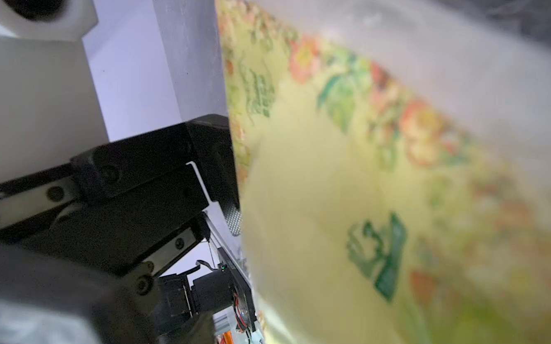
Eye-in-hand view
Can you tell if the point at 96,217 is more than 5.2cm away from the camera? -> yep
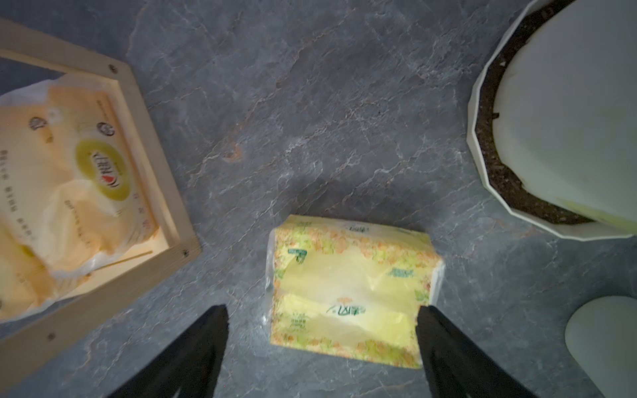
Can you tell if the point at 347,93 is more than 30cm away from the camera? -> nope
